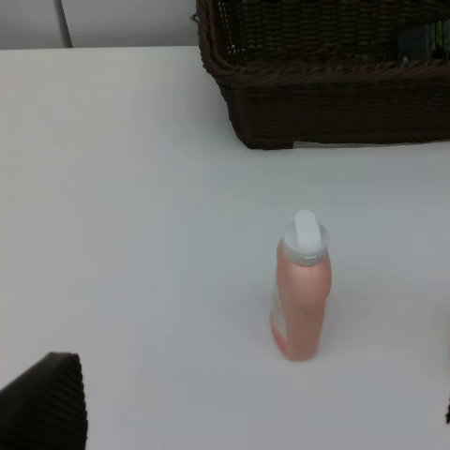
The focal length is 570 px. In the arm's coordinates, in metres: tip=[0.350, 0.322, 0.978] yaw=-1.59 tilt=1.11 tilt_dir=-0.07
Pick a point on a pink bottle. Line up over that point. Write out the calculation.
Pink bottle: pixel (303, 300)
Going straight down, the gripper lands: below the picture
Offset right in the picture ≈ 0.045 m
Offset up in the picture ≈ 0.132 m
Picture right, in the arm's axes = (cos(yaw), sin(yaw)) = (cos(-1.59), sin(-1.59)) = (-0.019, -1.000)
Picture up, in the arm's axes = (-sin(yaw), cos(yaw)) = (1.000, -0.019)
Move = offset right × picture right + offset up × picture up = 0.045 × (-0.019, -1.000) + 0.132 × (1.000, -0.019) = (0.131, -0.048) m
Target = tip + move = (0.350, 0.322) + (0.131, -0.048) = (0.481, 0.274) m
Length of the move = √(0.131² + (-0.048)²) = 0.140 m
Lined up before the move (within 0.02 m)? 0.140 ≥ 0.02, so no
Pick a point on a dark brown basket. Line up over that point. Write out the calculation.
Dark brown basket: pixel (360, 112)
Going straight down, the gripper lands: below the picture
Offset right in the picture ≈ 0.111 m
Offset up in the picture ≈ 0.340 m
Picture right, in the arm's axes = (cos(yaw), sin(yaw)) = (cos(-1.59), sin(-1.59)) = (-0.019, -1.000)
Picture up, in the arm's axes = (-sin(yaw), cos(yaw)) = (1.000, -0.019)
Move = offset right × picture right + offset up × picture up = 0.111 × (-0.019, -1.000) + 0.340 × (1.000, -0.019) = (0.338, -0.117) m
Target = tip + move = (0.350, 0.322) + (0.338, -0.117) = (0.688, 0.205) m
Length of the move = √(0.338² + (-0.117)²) = 0.358 m
Lined up before the move (within 0.02 m)? 0.358 ≥ 0.02, so no
